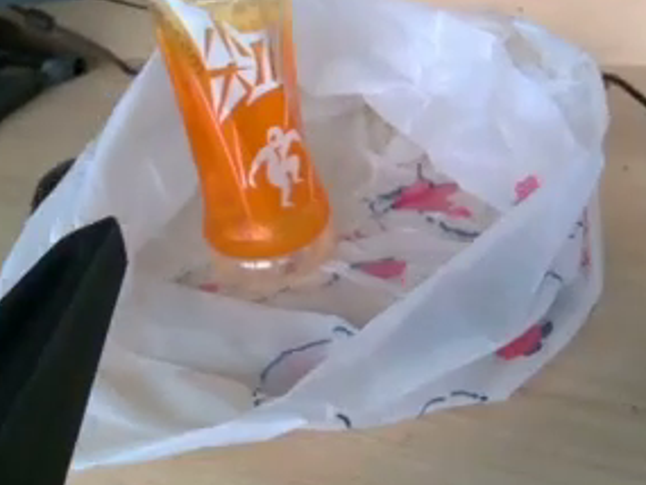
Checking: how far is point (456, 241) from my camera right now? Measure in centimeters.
Somewhere near 41.6 cm.
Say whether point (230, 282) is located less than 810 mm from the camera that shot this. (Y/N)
Y.
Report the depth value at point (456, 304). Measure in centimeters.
Estimated at 30.2 cm.
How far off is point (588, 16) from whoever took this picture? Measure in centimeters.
I'd say 58.8 cm.
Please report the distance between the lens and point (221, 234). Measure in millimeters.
Roughly 399 mm.
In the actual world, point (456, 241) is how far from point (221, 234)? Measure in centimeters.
Roughly 13.1 cm.
